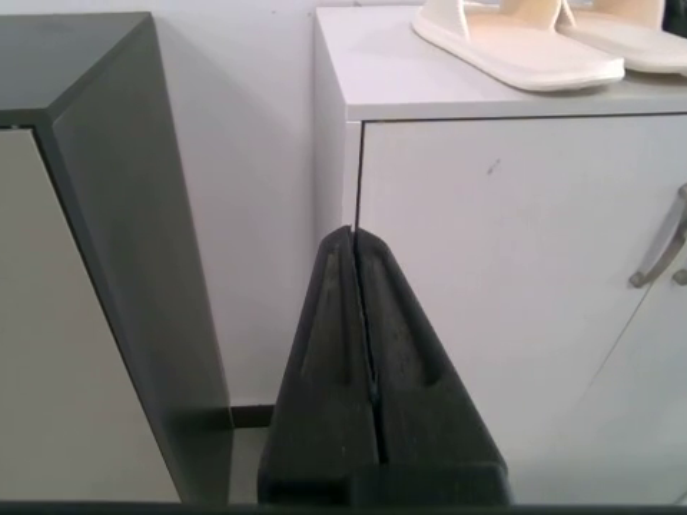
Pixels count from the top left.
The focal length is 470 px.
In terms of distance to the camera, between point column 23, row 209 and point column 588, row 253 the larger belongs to point column 588, row 253.
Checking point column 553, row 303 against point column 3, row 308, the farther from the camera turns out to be point column 553, row 303.
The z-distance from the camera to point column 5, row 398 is 26.6 cm.
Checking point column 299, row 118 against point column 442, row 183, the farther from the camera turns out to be point column 299, row 118.
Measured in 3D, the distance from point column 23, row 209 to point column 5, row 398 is 14.9 cm.
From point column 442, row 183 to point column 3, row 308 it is 22.2 cm.
